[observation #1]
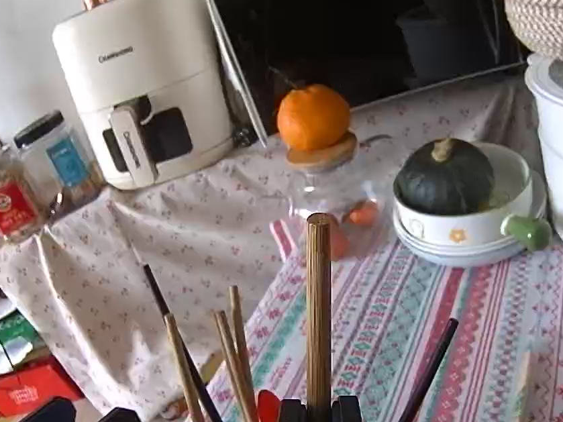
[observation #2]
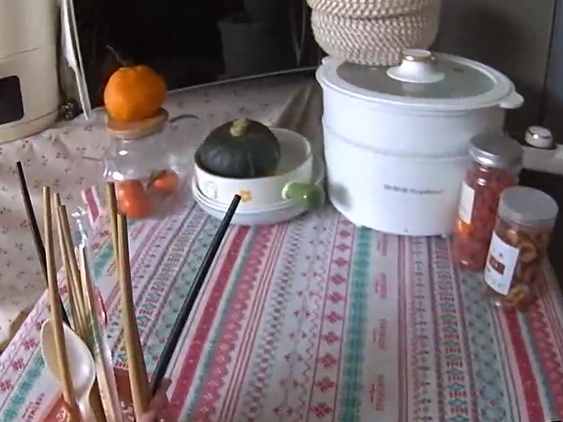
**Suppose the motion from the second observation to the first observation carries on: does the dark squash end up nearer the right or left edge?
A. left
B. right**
B

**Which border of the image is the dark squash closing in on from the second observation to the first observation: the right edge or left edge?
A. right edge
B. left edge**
A

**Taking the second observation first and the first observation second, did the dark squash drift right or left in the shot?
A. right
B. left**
A

